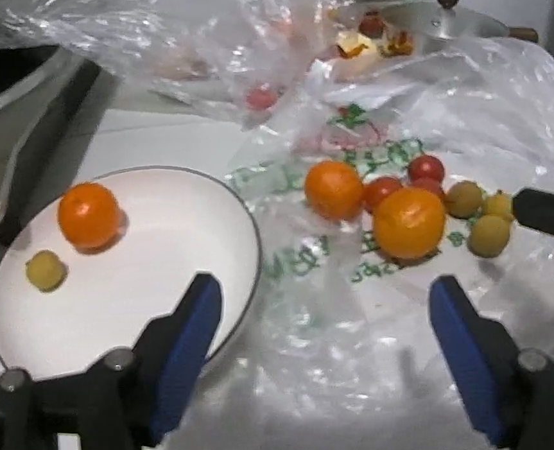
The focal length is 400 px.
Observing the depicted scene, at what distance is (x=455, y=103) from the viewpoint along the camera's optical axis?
28.7 centimetres

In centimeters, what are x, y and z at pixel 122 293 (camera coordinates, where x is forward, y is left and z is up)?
(22.7, 9.5, -4.3)

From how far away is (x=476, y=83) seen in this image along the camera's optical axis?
10.66 inches

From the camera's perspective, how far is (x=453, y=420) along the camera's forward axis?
0.514 feet

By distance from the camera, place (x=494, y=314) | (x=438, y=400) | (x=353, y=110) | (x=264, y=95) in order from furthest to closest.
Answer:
(x=264, y=95) → (x=353, y=110) → (x=494, y=314) → (x=438, y=400)

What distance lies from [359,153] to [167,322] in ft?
0.816

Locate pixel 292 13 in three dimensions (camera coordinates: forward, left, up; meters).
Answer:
(0.351, -0.011, 0.209)

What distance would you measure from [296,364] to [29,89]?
32.1 centimetres

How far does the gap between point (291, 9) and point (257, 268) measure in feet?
0.920

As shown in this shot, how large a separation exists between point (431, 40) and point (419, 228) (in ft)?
0.904

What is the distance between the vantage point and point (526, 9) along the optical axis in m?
0.672

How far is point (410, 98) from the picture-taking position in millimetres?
292

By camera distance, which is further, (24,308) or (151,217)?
(151,217)

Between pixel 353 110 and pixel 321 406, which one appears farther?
pixel 353 110

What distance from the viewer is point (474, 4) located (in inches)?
25.52

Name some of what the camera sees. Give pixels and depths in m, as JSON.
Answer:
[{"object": "white plate", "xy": [136, 286], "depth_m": 0.231}]

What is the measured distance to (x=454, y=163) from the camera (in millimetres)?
298

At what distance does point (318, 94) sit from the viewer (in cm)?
28.6
